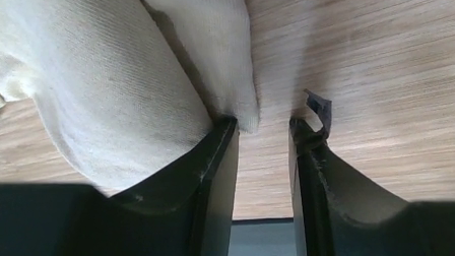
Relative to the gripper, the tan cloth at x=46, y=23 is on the left.
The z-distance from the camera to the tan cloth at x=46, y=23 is 99 mm.
